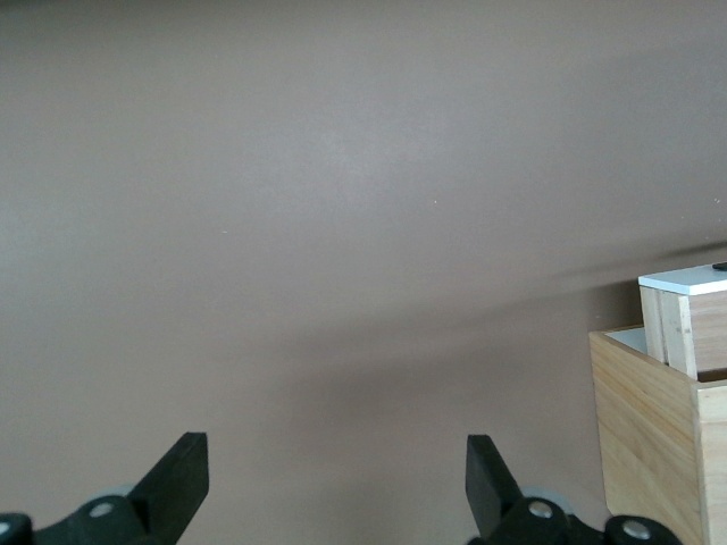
Q: Where along the depth axis is point (541, 514), counting from the camera? Tell me briefly.
A: 4.0 inches.
Q: Which would the camera see as farther away: point (656, 50) or the drawer seen at (686, 312)? Tell me briefly.
A: It would be point (656, 50).
Q: What is the distance between the camera and point (177, 209)? Tell me briefly.
A: Somewhere near 22.6 inches.
Q: How far back from the lens is point (39, 166)? Tell me briefly.
A: Maybe 22.3 inches.
Q: Find the real distance, not the image one, between the drawer seen at (686, 312) and point (39, 166). Tell me briefly.
A: approx 30.0 inches
Q: From this vantage point, how far off is point (636, 199)? Tell me briefly.
A: That's 21.9 inches.
